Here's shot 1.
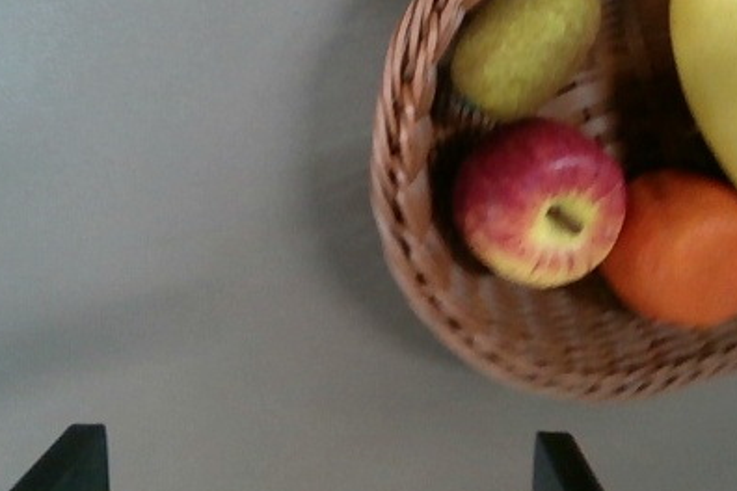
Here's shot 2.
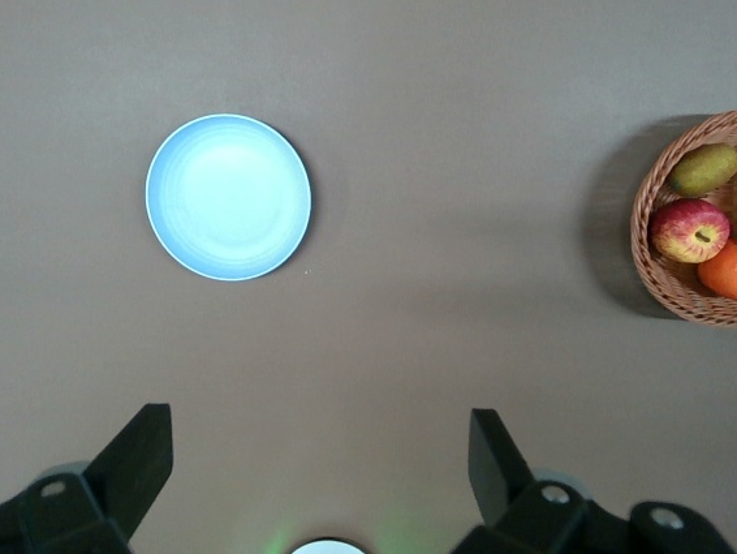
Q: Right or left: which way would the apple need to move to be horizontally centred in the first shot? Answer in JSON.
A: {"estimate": "left"}
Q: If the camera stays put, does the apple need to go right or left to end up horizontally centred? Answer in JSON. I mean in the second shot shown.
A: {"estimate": "left"}
